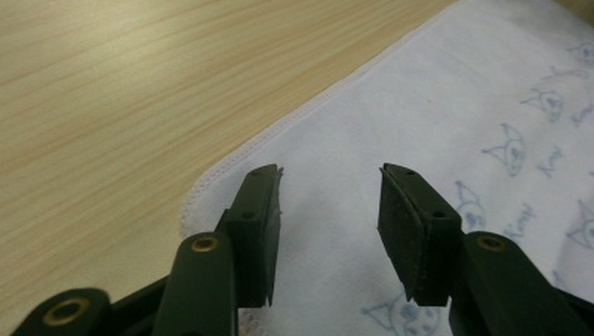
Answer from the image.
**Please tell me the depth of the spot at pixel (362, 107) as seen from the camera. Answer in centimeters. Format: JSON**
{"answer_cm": 18.5}

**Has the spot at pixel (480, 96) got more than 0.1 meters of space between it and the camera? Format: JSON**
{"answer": true}

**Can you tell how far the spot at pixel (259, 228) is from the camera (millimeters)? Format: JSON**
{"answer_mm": 73}

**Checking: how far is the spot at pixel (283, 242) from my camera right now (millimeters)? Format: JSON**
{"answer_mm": 138}

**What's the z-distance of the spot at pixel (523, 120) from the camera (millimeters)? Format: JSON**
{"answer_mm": 204}

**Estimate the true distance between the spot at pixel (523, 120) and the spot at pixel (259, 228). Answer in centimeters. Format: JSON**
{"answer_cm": 20.7}

